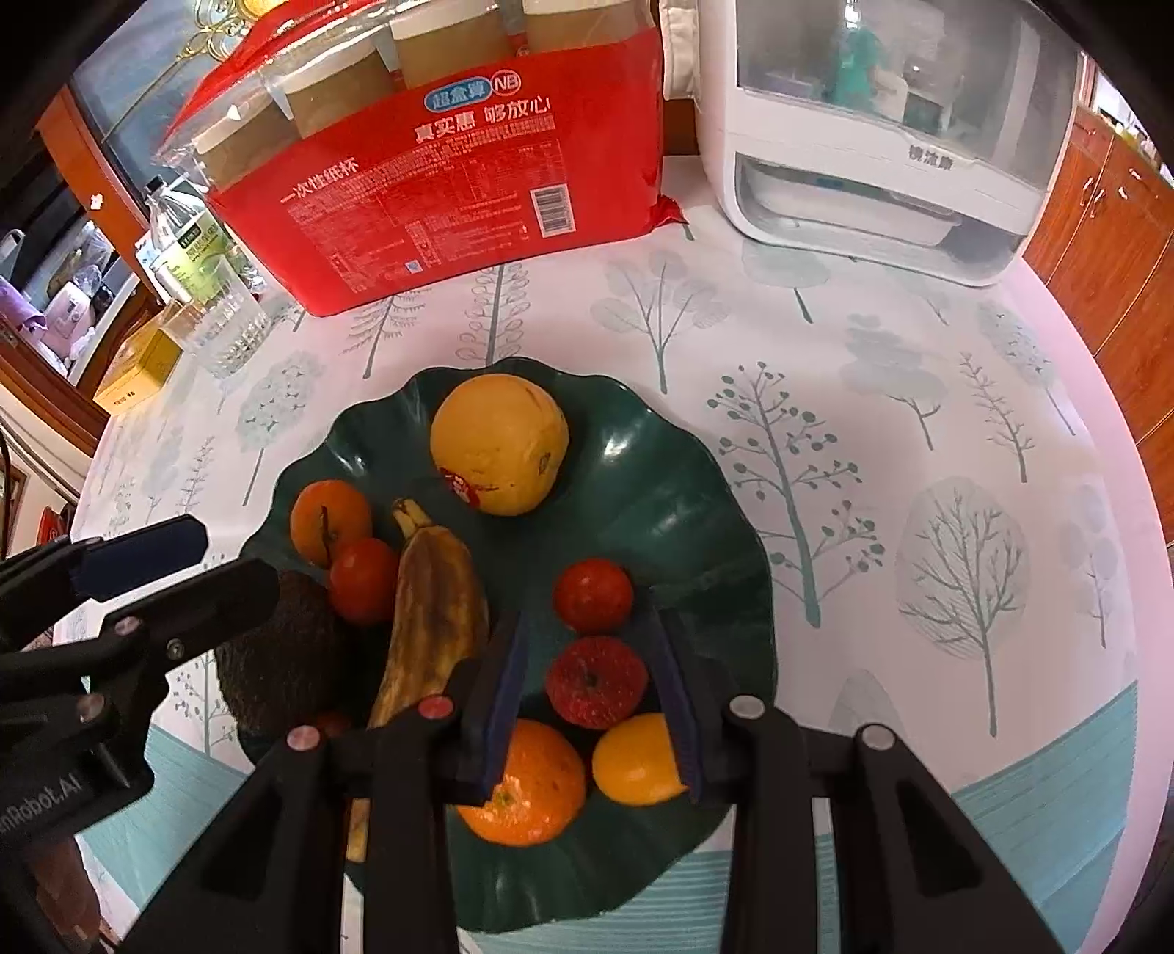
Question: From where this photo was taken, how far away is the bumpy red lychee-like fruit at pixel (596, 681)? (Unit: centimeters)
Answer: Estimated at 13.5 cm.

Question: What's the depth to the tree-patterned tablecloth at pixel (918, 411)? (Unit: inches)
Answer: I'd say 7.4 in.

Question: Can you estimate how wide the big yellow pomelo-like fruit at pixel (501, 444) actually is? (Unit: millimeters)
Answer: roughly 54 mm

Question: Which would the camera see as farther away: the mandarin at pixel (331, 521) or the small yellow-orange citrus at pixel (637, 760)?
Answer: That's the mandarin.

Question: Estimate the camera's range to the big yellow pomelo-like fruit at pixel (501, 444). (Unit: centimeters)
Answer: Approximately 15.4 cm.

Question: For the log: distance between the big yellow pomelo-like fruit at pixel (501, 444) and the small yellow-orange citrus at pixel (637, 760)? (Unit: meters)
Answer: Around 0.114 m.

